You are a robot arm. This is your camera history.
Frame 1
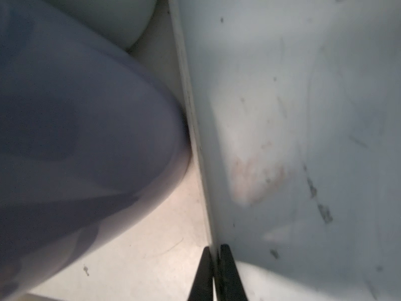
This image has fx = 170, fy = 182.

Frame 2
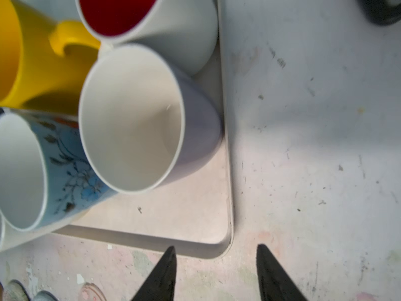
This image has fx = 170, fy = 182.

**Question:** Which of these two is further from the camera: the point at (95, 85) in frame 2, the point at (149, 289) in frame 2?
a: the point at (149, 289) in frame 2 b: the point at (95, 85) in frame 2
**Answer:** b

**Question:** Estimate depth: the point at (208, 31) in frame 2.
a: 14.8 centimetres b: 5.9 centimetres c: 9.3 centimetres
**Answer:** a

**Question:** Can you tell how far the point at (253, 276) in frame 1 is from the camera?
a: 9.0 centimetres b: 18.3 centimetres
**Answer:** a

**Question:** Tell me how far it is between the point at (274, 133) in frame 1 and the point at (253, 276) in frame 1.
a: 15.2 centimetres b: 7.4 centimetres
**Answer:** b

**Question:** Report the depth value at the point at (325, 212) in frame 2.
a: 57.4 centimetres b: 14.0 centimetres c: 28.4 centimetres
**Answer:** b

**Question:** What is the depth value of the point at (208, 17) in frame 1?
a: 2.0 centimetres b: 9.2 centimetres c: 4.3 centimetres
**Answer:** b

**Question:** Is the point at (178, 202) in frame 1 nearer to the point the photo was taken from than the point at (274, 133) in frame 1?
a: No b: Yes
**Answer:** a

